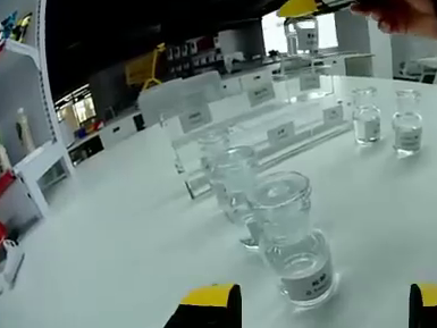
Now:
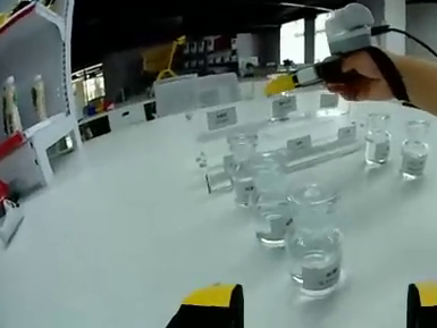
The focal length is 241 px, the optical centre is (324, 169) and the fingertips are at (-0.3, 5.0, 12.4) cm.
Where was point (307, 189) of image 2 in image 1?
[271, 188]
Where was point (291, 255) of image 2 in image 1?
[270, 265]
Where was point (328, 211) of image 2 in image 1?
[303, 209]
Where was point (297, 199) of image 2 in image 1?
[261, 201]
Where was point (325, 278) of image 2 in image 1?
[312, 287]
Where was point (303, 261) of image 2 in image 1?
[284, 271]
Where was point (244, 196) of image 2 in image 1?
[225, 199]
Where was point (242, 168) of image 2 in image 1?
[216, 169]
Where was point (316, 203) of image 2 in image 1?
[282, 204]
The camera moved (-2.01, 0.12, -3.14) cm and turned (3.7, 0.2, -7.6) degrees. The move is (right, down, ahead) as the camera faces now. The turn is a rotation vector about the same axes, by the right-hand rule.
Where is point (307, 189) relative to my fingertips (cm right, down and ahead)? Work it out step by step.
Match in image 1: (271, 188)
Lens distortion: small
With the camera's turn undone = (271, 188) rotated by (-3.7, -0.2, 7.6) degrees = (267, 196)
Disparity in x = 267 - 307 = -40 px
Pixels from centre = 267 - 324 = -57 px
Depth = (focal length × move right - pixels from centre × move ahead) / disparity = (241 × (-2.01) - (-57) × (-3.14)) / (-40) = (-484.41 - 178.98) / (-40) = -663.39 / (-40) = 16.6 cm
Right of the camera = (x - centre x) × depth / focal length = (307 - 324) × 16.6 / 241 = -1.2 cm
Down from the camera = (y - centre y) × depth / focal length = (189 - 169) × 16.6 / 241 = 1.4 cm
Offset = (right, down, depth) - fingertips = (-1.2, 1.4, 16.6) - (-0.3, 5.0, 12.4) = (-0.9, -3.6, 4.2) cm
Would closing now pinch that exact spot? no
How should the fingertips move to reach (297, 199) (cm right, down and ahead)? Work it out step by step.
Match in image 1: (261, 201)
Lens distortion: small
With the camera's turn undone = (261, 201) rotated by (-3.7, -0.2, 7.6) degrees = (255, 208)
Disparity in x = 255 - 297 = -42 px
Pixels from centre = 255 - 324 = -69 px
Depth = (focal length × move right - pixels from centre × move ahead) / disparity = (241 × (-2.01) - (-69) × (-3.14)) / (-42) = (-484.41 - 216.66) / (-42) = -701.07 / (-42) = 16.7 cm
Right of the camera = (x - centre x) × depth / focal length = (297 - 324) × 16.7 / 241 = -1.9 cm
Down from the camera = (y - centre y) × depth / focal length = (199 - 169) × 16.7 / 241 = 2.1 cm
Offset = (right, down, depth) - fingertips = (-1.9, 2.1, 16.7) - (-0.3, 5.0, 12.4) = (-1.6, -2.9, 4.3) cm
Would closing now pinch that exact spot? no
